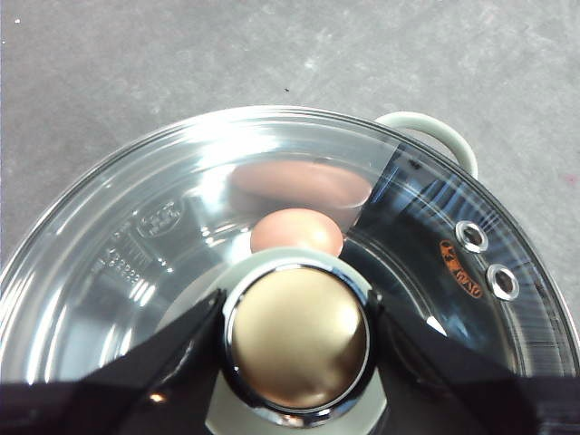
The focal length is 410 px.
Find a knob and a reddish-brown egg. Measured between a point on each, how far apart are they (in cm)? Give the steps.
Knob: at (297, 341), depth ~ 10.6 cm
Reddish-brown egg: at (297, 230), depth ~ 21.2 cm
Offset in the image plane ~ 2.5 cm
Depth offset = 21.2 - 10.6 = 10.6 cm
Straight-line distance = sqrt(offset in the image plane**2 + depth offset**2) = sqrt(2.5**2 + 10.6**2) = 10.9 cm
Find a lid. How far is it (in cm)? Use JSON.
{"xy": [137, 236], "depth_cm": 21.1}
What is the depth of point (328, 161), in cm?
22.7
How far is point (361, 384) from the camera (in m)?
0.11
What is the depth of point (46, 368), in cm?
17.8
